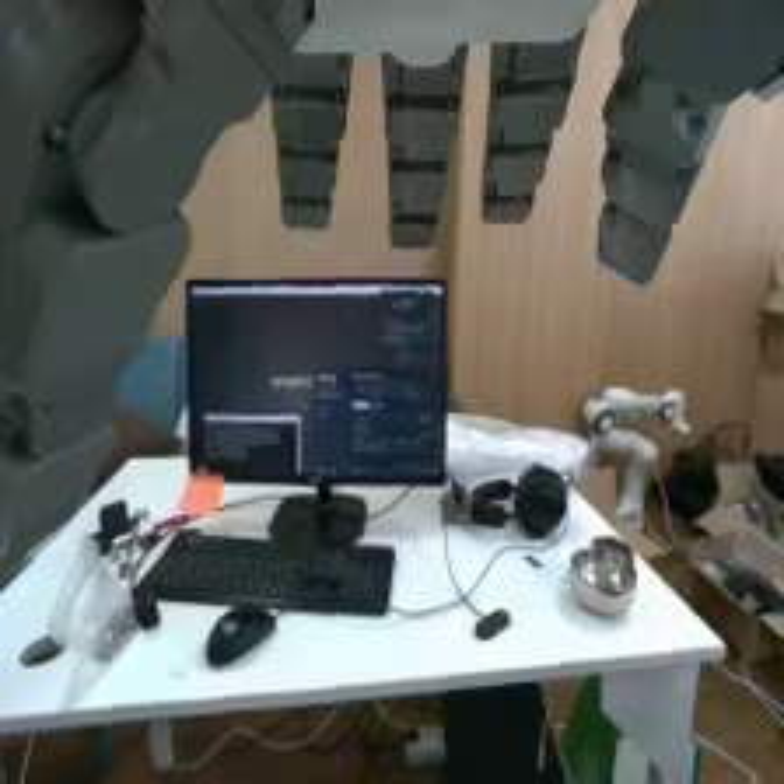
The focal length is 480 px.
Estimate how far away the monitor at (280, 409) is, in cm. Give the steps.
Physical span ≈ 54.0 cm
Edges: (190, 409), (446, 409)
Span in the image = 446 − 190 = 256 px
Depth = focal length × physical span ÷ span in the image = 480 × 54.0 ÷ 256 = 101.2 cm
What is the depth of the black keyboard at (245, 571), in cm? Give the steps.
Physical span ≈ 43.5 cm
Edges: (157, 565), (391, 583)
Span in the image = √((391 − 157)² + (583 − 565)²) = 235 px
Depth = focal length × physical span ÷ span in the image = 480 × 43.5 ÷ 235 = 88.9 cm
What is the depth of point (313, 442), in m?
1.014
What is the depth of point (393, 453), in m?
1.013
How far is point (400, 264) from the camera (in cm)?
274.1
